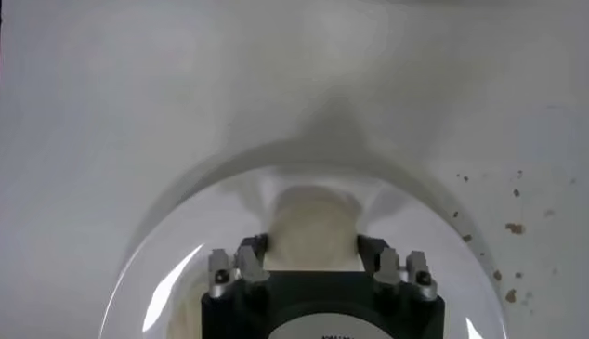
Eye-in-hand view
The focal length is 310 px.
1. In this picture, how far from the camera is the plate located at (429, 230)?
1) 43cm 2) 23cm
2
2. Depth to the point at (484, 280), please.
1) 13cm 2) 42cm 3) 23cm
3
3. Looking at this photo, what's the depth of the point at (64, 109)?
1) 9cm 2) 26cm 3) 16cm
2
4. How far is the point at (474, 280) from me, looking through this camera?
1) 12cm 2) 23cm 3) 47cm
2
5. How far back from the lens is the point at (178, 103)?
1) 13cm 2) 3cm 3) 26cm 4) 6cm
3
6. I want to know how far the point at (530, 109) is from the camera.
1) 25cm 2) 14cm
1
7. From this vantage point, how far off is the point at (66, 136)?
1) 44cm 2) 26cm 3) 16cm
2
